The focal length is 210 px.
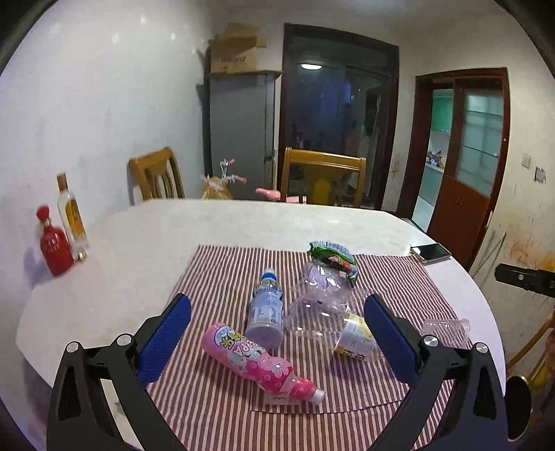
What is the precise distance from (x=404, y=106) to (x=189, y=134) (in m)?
2.58

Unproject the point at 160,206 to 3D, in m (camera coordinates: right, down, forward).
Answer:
(-0.465, -0.114, 0.763)

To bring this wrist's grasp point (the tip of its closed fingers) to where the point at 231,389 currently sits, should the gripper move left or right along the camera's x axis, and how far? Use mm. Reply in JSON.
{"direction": "left", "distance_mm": 61}

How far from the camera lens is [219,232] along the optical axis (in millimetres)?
606

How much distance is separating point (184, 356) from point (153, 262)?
27.7cm

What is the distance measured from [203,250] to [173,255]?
8.1 cm

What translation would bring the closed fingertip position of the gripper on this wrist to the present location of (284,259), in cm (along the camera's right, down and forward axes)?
(2.0, 2.4, 37.6)

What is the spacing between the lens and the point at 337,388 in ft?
0.77

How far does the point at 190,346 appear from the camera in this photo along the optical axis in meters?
0.28

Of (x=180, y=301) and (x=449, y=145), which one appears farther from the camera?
(x=449, y=145)

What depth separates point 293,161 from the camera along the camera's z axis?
3.180ft

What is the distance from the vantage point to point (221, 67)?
1389 millimetres

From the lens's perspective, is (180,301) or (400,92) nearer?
(180,301)

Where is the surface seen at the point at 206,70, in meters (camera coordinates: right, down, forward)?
(-0.645, -1.512, 1.458)

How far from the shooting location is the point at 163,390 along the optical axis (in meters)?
0.21

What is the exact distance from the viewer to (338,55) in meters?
1.89

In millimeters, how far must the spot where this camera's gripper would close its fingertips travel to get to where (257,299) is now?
217

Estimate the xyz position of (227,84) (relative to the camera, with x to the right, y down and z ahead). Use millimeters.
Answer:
(-422, -1283, 1470)

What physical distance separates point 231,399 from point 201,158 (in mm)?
1926

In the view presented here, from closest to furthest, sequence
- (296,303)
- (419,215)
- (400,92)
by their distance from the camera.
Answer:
(296,303) → (400,92) → (419,215)

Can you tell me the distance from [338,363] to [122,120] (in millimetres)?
1129

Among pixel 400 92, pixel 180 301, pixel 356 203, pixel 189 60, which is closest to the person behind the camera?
pixel 180 301

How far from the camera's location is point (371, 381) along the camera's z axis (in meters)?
0.24

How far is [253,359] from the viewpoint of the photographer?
23.3cm

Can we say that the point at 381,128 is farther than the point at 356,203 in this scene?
Yes

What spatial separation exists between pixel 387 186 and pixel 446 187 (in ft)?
3.27

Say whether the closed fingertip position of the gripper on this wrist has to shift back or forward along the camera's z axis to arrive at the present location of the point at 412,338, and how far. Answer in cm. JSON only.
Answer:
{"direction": "back", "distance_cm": 6.3}
